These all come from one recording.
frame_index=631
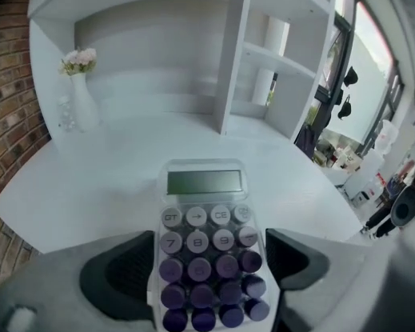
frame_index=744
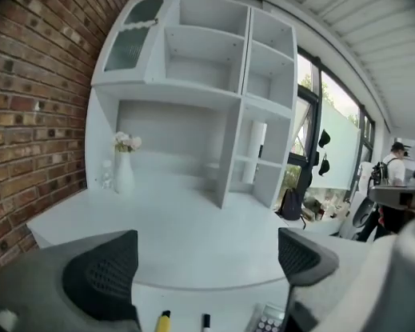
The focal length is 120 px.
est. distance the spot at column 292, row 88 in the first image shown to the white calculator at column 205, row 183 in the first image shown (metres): 0.512
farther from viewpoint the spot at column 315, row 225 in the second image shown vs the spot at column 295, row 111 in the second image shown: spot at column 315, row 225 in the second image shown
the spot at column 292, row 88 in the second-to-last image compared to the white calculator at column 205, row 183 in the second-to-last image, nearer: white calculator at column 205, row 183 in the second-to-last image
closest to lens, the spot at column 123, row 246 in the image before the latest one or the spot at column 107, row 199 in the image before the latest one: spot at column 123, row 246 in the image before the latest one
